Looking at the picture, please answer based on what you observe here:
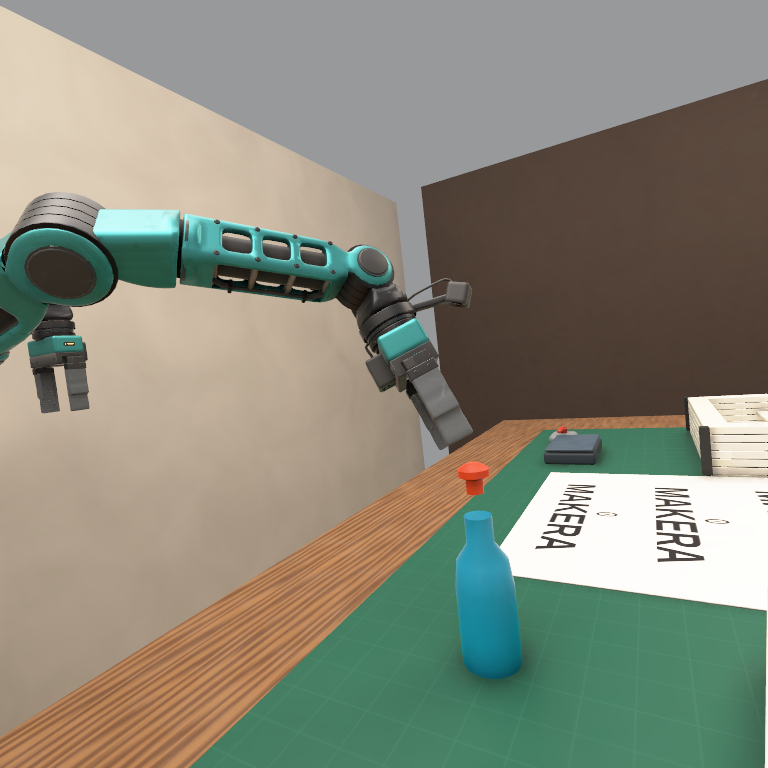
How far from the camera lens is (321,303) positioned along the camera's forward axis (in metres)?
2.521

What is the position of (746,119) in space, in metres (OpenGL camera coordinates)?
(1.760, 1.284, -2.256)

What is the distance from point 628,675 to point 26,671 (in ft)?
5.010

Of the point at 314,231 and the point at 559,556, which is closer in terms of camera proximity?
the point at 559,556

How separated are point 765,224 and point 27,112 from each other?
119.55 inches

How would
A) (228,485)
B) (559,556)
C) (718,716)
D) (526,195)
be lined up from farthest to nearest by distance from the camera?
(526,195)
(228,485)
(559,556)
(718,716)

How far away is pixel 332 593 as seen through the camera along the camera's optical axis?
75.0cm

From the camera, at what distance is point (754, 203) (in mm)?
2274

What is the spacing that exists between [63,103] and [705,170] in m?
2.788

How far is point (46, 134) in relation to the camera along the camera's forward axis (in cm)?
139.8

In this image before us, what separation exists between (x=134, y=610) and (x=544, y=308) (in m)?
2.506

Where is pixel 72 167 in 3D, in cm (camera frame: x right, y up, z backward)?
(-97.6, 67.9, -145.6)

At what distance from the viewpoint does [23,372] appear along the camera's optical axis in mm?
1305

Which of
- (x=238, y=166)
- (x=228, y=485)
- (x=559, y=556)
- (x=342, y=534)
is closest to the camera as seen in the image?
(x=559, y=556)

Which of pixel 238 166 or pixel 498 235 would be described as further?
pixel 498 235

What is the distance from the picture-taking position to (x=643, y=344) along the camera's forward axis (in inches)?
101.14

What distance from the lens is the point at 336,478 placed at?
252.9 cm

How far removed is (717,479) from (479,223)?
7.409 feet

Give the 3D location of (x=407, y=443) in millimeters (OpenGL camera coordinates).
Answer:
(166, -419, -3273)

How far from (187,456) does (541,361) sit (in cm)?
207.0

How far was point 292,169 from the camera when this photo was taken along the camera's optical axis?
2.387m

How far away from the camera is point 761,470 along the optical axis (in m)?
1.047

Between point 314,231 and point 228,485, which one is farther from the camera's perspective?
point 314,231
